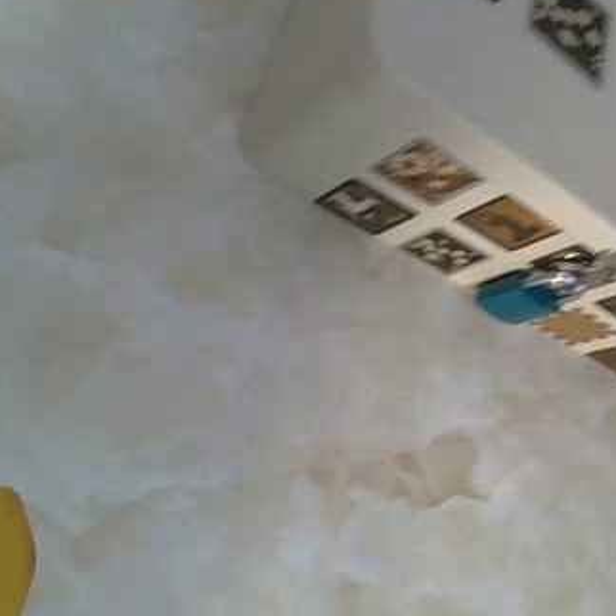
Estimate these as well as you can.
Q: How far ahead of the fingertips, along the gripper's axis, is the cream box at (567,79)? (in cm) Number only.
A: 17.9
Q: How far ahead of the fingertips, along the gripper's axis, is the tiny blue padlock? (in cm) Number only.
A: 18.2
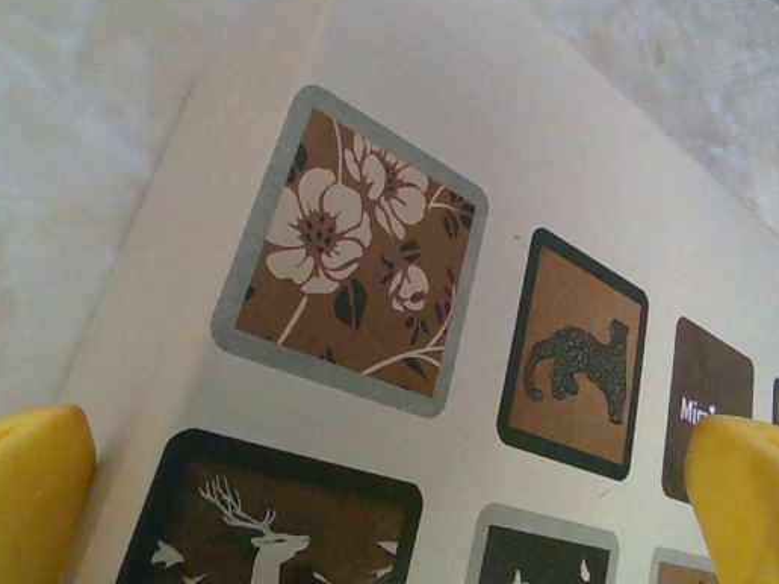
Q: How far ahead of the fingertips, along the gripper's axis, is the cream box at (368,9)? (in cm) Number only.
A: 3.1
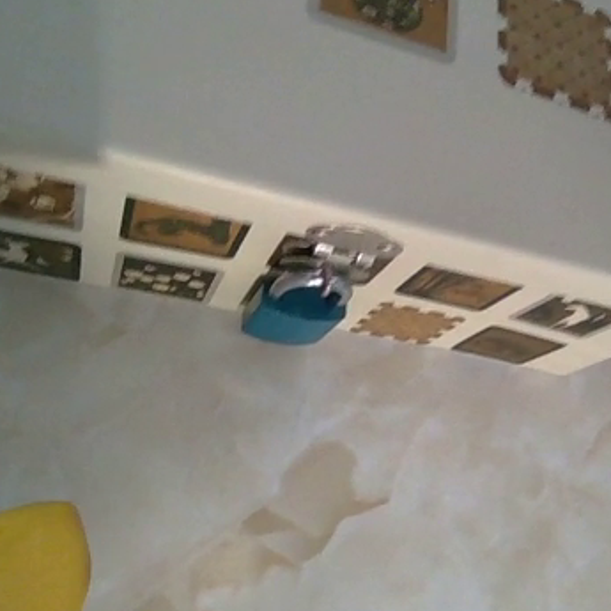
Q: How far ahead of the fingertips, along the gripper's axis, is the silvery hasp at (332,248)? (in cm) Number only.
A: 8.3
